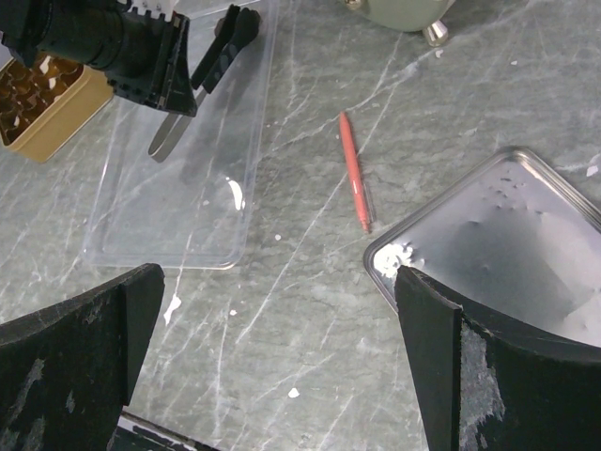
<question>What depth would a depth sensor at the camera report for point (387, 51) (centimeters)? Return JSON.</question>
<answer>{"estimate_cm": 46.7}</answer>
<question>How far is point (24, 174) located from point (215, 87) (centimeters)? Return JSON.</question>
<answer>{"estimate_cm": 37.0}</answer>
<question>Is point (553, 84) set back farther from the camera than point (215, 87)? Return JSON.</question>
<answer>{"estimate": false}</answer>
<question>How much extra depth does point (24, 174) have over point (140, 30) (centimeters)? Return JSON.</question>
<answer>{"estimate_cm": 27.4}</answer>
